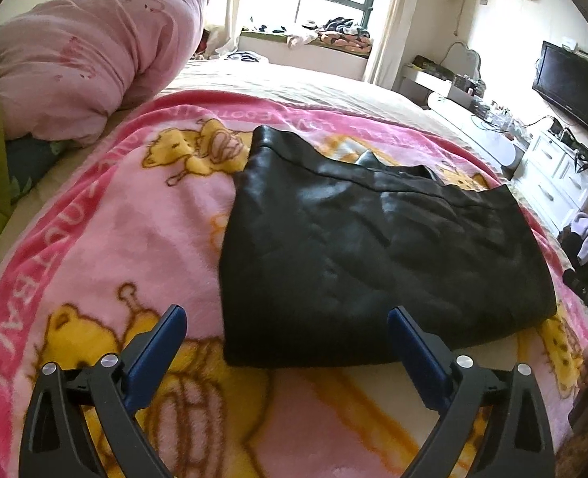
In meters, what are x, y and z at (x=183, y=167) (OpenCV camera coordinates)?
(-0.148, -0.097, 0.304)

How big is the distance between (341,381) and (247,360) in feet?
0.244

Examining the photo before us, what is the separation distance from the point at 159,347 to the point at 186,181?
0.826 ft

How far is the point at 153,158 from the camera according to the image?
324 mm

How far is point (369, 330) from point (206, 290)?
12.9 centimetres

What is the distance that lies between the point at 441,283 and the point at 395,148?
40.8cm

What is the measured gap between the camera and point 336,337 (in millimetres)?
140

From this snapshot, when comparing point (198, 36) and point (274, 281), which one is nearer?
point (274, 281)

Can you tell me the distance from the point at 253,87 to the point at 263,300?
0.825 meters

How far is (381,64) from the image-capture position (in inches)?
80.04

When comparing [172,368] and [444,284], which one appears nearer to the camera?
[172,368]

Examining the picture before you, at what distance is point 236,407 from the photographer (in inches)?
5.21

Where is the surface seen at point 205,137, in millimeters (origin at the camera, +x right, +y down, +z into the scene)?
(-149, -173, 379)

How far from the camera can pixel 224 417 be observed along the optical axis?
125 millimetres

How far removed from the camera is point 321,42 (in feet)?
6.633

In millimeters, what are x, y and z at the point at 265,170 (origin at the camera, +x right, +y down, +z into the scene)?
(-24, -60, 211)

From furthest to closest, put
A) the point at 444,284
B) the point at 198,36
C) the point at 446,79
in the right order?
the point at 446,79 → the point at 198,36 → the point at 444,284

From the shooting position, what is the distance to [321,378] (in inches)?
6.24

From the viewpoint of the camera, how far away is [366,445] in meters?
0.122

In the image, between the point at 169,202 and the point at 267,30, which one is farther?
the point at 267,30

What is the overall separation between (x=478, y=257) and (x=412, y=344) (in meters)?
0.213

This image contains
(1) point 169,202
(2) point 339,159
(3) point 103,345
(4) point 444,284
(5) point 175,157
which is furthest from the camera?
(2) point 339,159

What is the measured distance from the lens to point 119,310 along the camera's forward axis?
160 mm
